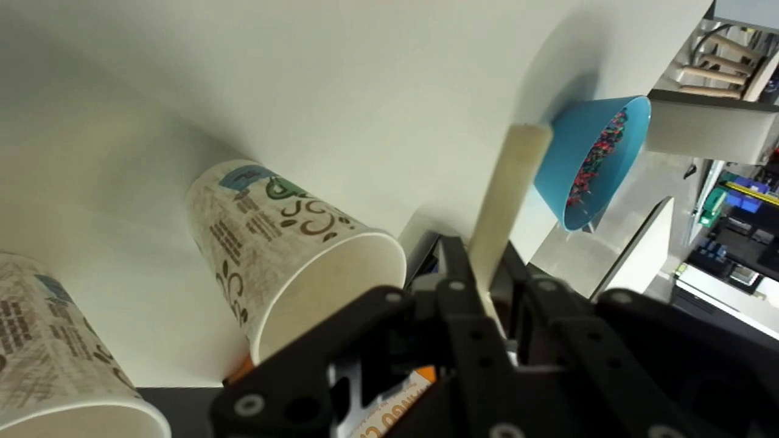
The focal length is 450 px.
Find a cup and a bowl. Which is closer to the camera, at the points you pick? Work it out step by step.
Cup: pixel (69, 394), depth ≈ 14.6 cm
Bowl: pixel (580, 123), depth ≈ 49.2 cm
Comparison: 14.6 < 49.2
Closer: cup
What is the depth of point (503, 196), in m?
0.14
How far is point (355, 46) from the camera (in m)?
0.28
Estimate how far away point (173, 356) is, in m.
0.30
